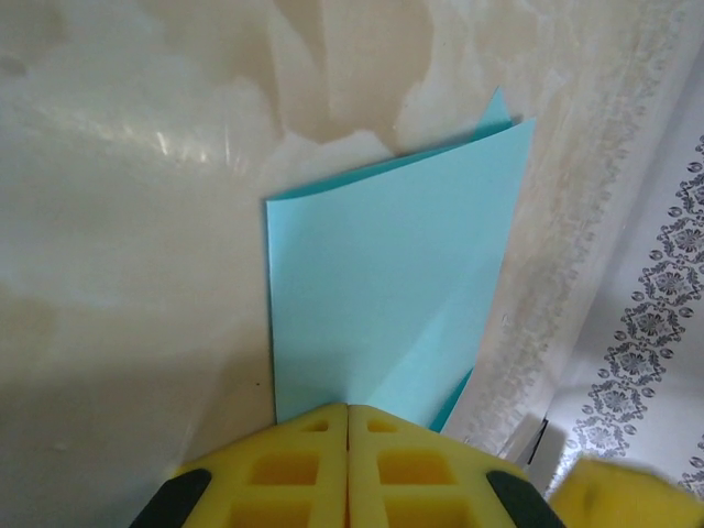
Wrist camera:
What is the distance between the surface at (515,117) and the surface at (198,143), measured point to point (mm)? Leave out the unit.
100

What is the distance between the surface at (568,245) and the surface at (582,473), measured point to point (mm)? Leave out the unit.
156

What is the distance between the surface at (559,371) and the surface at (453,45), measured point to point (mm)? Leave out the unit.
550

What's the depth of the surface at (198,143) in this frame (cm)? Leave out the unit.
4.8

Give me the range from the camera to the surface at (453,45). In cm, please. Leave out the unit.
8.2

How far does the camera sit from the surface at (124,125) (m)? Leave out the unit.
0.042

